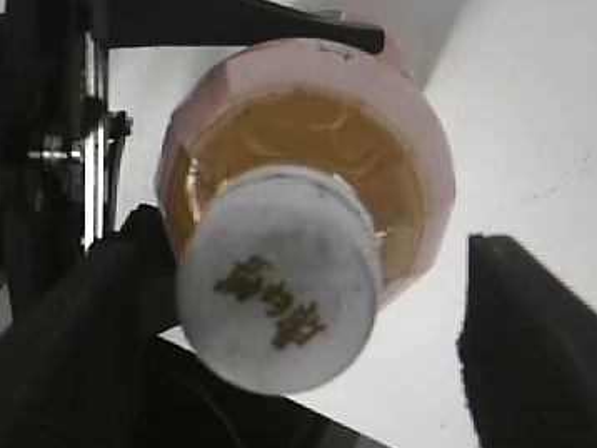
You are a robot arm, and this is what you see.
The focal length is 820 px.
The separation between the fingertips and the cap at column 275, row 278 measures 1.2 centimetres.
